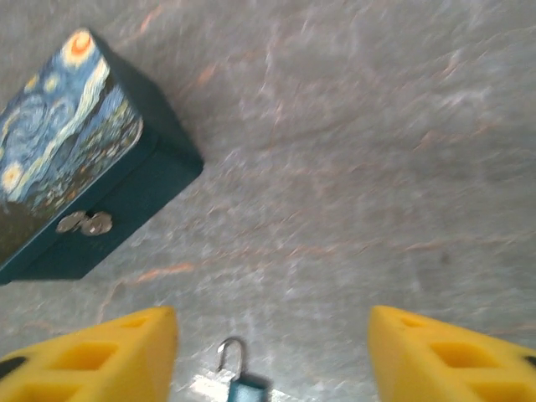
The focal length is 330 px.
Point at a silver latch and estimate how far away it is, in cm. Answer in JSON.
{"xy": [95, 225], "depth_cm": 24.1}
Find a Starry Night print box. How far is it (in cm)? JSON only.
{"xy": [97, 152], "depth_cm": 21.2}
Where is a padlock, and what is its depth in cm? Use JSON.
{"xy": [248, 387], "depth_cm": 21.0}
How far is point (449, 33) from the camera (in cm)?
21.8
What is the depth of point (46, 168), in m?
0.23
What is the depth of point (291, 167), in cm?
24.0
